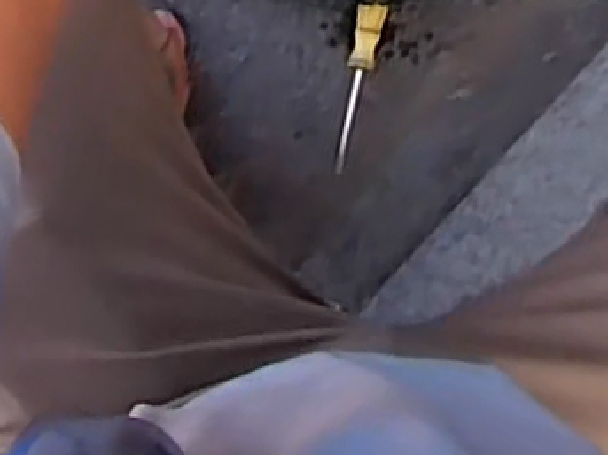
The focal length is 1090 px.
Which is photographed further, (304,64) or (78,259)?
(304,64)

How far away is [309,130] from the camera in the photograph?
100.5cm

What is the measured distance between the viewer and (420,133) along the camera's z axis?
0.99 metres

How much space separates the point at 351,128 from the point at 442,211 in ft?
0.36

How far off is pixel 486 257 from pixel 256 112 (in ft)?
0.81

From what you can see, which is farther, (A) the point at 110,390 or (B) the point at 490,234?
(B) the point at 490,234

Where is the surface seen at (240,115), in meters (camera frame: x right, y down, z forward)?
(-0.059, -0.104, 1.011)

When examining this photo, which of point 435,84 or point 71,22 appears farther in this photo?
point 435,84

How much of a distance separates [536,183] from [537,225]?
38 millimetres

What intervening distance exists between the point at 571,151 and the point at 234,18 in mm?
325

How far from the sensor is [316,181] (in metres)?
1.00

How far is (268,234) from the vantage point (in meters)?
1.01

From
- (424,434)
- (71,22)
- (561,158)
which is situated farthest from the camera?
(561,158)

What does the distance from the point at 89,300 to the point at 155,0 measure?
53.0cm

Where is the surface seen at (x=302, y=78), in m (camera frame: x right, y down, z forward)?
(-0.002, -0.138, 1.007)

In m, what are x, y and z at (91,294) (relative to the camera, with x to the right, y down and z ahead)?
(-0.109, 0.035, 0.551)

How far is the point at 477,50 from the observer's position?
1015 mm

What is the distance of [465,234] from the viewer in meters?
0.98

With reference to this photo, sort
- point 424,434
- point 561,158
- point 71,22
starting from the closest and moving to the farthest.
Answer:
point 424,434
point 71,22
point 561,158

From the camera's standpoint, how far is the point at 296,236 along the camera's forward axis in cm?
100.8

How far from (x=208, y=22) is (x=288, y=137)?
13.0 centimetres

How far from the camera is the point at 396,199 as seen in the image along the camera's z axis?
992 mm

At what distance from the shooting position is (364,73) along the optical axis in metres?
0.99
